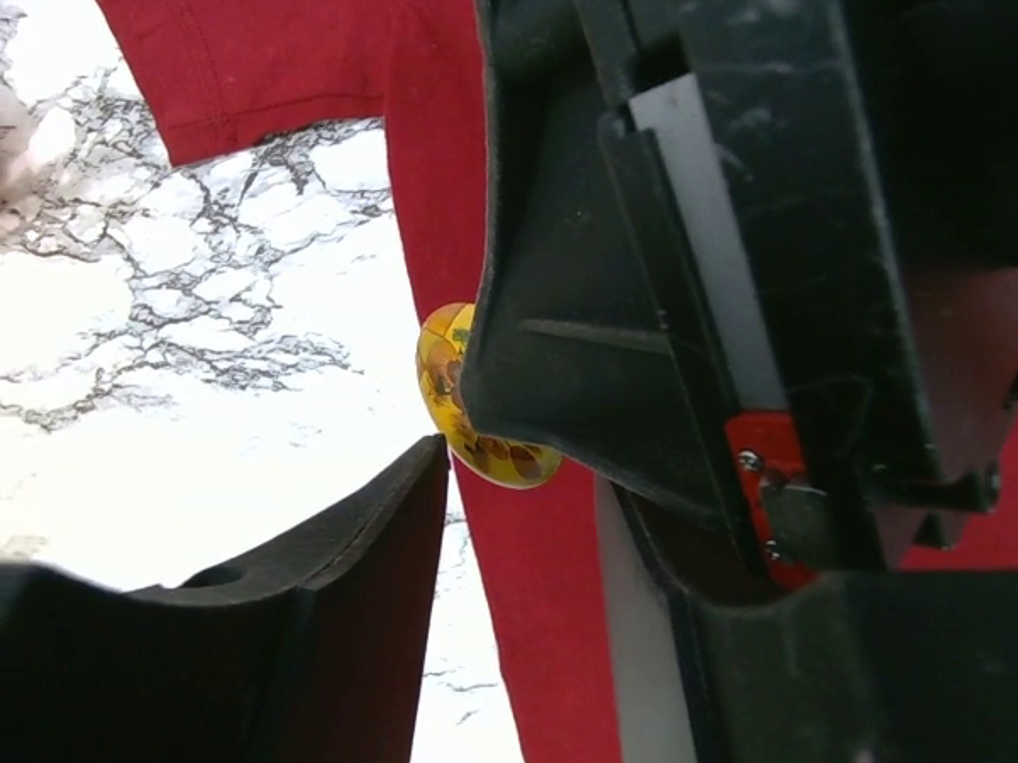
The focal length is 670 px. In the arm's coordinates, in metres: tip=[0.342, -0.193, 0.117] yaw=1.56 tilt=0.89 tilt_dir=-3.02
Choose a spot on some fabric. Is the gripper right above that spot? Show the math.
Fabric: pixel (246, 48)
Where the gripper would land: (518, 454)
Gap right in the image ≈ -0.129 m
Gap up in the image ≈ 0.146 m
Image right, in the arm's axes = (cos(yaw), sin(yaw)) = (cos(1.56), sin(1.56)) = (0.011, 1.000)
Image up, in the arm's axes = (-sin(yaw), cos(yaw)) = (-1.000, 0.011)
Move = gap right × image right + gap up × image up = -0.129 × (0.011, 1.000) + 0.146 × (-1.000, 0.011) = (-0.147, -0.127) m
Goal = tip + move = (0.342, -0.193) + (-0.147, -0.127) = (0.195, -0.320) m
Length of the move = √((-0.147)² + (-0.127)²) = 0.194 m
Lined up (within 0.02 m)? 0.194 ≥ 0.02, so no
